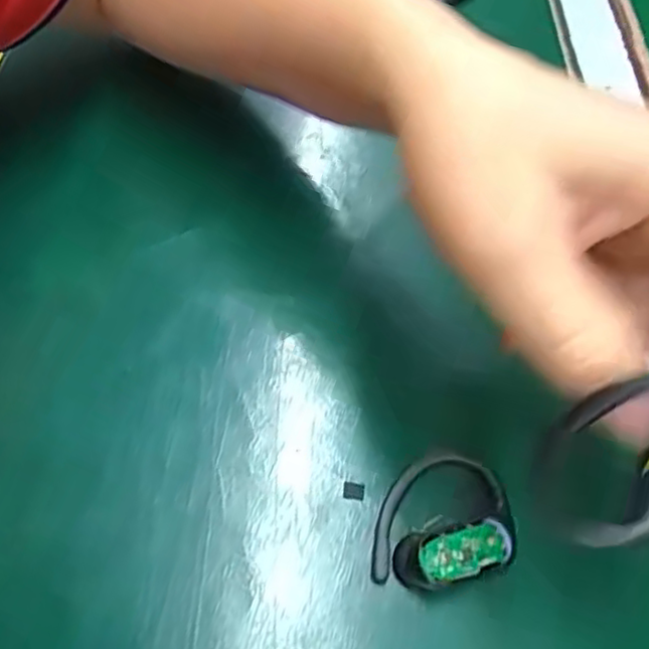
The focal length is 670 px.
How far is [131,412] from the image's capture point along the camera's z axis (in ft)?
0.780

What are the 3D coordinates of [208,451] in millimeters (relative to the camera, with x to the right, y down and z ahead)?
(-40, 43, 235)

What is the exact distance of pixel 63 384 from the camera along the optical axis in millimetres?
240

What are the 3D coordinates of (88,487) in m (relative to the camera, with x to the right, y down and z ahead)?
(-0.078, 0.053, 0.224)

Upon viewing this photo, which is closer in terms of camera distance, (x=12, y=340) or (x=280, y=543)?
(x=280, y=543)

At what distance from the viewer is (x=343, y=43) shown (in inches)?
7.30

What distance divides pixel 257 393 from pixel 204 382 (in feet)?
0.065

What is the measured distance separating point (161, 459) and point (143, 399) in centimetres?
2.3

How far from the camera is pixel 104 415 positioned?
23.6 centimetres

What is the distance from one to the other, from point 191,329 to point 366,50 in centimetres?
12.7

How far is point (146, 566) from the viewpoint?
0.703 feet

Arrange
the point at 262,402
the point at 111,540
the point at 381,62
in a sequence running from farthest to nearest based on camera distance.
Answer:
the point at 262,402 → the point at 111,540 → the point at 381,62

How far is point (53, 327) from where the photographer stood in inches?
9.88

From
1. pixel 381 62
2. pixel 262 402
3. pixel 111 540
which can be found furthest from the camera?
pixel 262 402

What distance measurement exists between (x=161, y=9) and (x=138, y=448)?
16.3 centimetres

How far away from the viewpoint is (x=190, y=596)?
8.35 inches

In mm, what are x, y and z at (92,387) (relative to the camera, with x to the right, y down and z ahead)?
(-84, 22, 240)

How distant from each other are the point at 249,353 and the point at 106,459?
2.45 inches

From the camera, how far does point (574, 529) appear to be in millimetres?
162

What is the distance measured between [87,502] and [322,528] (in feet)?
0.252

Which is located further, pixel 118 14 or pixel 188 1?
pixel 118 14

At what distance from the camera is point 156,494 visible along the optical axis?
0.226m
